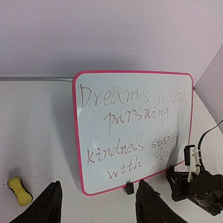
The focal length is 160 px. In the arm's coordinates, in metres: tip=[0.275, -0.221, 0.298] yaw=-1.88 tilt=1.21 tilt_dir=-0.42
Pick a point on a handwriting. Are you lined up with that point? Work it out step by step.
Handwriting: pixel (134, 118)
Spot straight below the gripper: (66, 215)
Gap right in the picture ≈ 0.119 m
Gap up in the picture ≈ 0.198 m
Picture right, in the arm's axes = (cos(yaw), sin(yaw)) = (cos(-1.88), sin(-1.88)) = (-0.304, -0.953)
Picture up, in the arm's axes = (-sin(yaw), cos(yaw)) = (0.953, -0.304)
Move = gap right * picture right + gap up * picture up = 0.119 * (-0.304, -0.953) + 0.198 * (0.953, -0.304) = (0.153, -0.174) m
New position = tip + move = (0.275, -0.221) + (0.153, -0.174) = (0.428, -0.395) m
Length of the move = sqrt(0.153^2 + (-0.174)^2) = 0.232 m
Lined up (within 0.02 m)? 0.232 >= 0.02, so no
